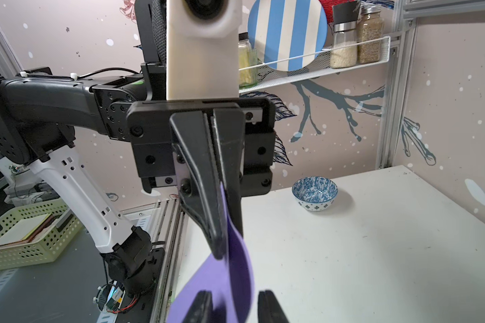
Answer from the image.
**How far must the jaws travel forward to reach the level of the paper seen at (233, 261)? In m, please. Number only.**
0.006

